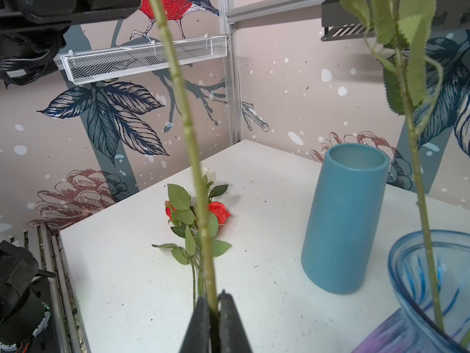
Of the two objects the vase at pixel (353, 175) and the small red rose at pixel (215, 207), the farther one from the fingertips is the small red rose.
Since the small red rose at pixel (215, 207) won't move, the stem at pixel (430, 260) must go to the left in the image to meet it.
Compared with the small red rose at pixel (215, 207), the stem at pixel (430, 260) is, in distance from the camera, closer.
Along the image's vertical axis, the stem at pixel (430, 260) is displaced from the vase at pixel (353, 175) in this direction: down.
